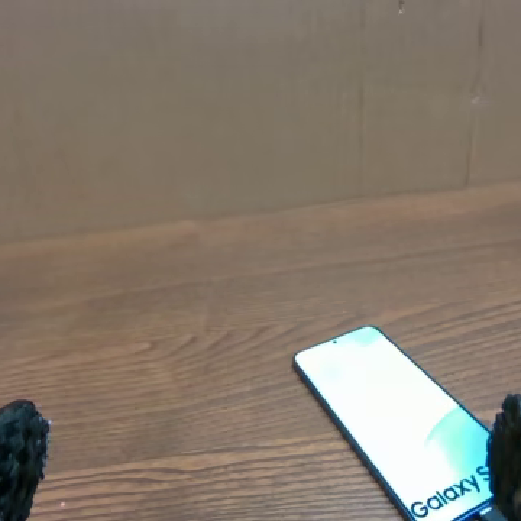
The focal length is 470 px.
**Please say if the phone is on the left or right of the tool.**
right

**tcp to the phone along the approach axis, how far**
approx. 138 mm

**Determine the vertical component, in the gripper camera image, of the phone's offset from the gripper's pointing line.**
149 mm down

